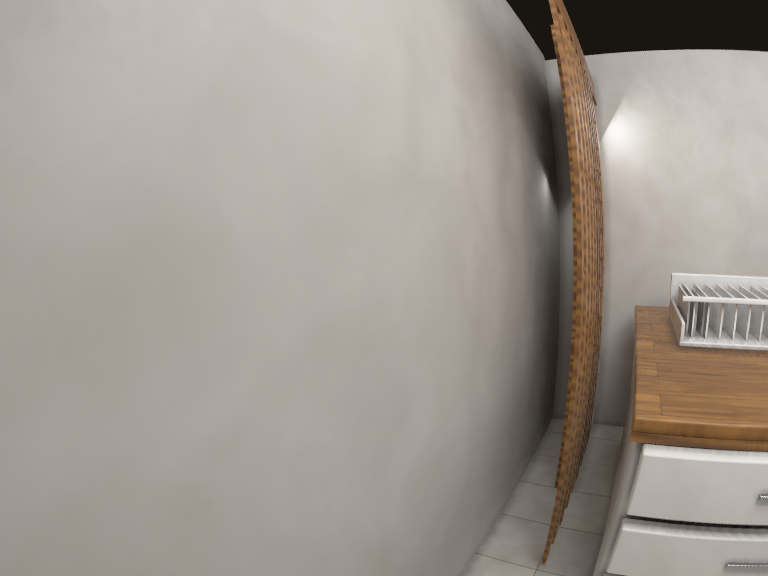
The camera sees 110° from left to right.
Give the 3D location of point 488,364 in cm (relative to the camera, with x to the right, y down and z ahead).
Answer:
(35.6, 26.1, 130.9)

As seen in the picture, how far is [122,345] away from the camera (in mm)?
373

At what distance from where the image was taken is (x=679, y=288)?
5.029 feet

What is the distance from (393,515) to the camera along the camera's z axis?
0.852m

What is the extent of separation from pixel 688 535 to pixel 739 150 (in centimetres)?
213.1

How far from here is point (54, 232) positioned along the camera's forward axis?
30.3cm

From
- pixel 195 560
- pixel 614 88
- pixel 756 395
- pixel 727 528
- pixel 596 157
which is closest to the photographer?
pixel 195 560

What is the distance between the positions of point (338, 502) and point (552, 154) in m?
2.256

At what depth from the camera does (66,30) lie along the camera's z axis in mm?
269

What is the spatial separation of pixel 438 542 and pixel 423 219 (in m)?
0.992

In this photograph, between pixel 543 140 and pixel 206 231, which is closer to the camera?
pixel 206 231

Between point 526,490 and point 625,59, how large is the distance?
259.8 cm

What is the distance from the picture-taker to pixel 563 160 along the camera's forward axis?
2257 millimetres

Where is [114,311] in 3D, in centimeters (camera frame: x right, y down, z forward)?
(-29.3, 2.6, 36.5)

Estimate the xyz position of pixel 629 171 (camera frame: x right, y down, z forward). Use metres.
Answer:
(1.487, -0.706, 2.027)

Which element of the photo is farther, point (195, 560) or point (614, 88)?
point (614, 88)

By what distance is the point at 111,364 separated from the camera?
36.1cm

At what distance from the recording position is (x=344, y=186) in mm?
672

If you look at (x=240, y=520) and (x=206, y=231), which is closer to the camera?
(x=206, y=231)

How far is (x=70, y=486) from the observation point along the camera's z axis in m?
0.304

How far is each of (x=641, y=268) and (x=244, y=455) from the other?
2.395m

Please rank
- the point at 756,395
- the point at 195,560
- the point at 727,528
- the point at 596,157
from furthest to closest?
1. the point at 596,157
2. the point at 756,395
3. the point at 727,528
4. the point at 195,560

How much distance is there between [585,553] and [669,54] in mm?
2747
